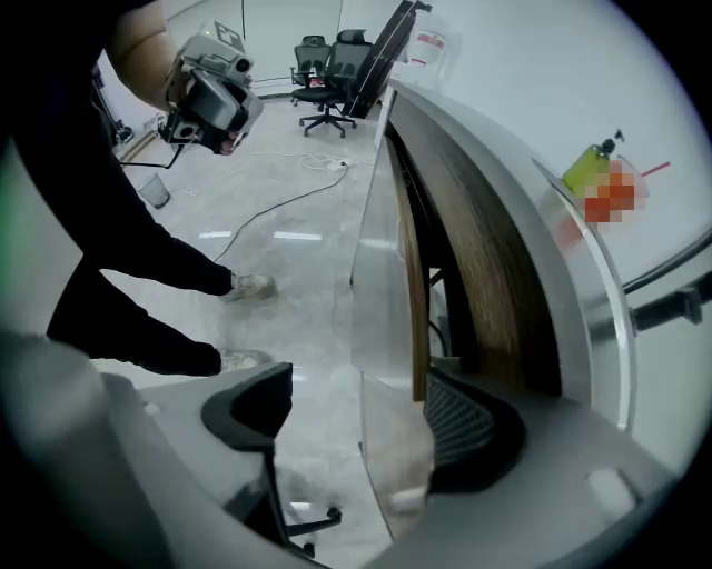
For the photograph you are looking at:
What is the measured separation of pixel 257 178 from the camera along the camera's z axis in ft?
3.471

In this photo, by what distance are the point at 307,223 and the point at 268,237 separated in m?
0.244

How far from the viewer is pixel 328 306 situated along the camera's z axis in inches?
31.29

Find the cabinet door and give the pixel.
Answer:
[383,278]

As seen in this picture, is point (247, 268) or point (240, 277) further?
point (247, 268)

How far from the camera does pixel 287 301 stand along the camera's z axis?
2.539 feet

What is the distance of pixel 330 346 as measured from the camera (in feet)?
2.381

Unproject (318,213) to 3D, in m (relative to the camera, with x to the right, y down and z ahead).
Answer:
(-0.240, -0.440, 0.997)

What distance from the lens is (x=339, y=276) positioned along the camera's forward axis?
0.863m

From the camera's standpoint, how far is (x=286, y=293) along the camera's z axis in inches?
30.97

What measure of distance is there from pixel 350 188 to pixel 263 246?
0.739 m

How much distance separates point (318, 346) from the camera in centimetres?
71.8

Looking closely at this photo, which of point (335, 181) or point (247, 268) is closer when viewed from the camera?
point (247, 268)

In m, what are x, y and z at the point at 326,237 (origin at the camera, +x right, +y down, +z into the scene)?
(-0.176, -0.269, 0.941)

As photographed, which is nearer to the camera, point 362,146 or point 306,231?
point 306,231

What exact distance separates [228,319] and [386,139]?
91.7 cm

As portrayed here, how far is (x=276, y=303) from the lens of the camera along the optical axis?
0.760 metres

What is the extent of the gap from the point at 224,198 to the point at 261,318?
3.187 ft
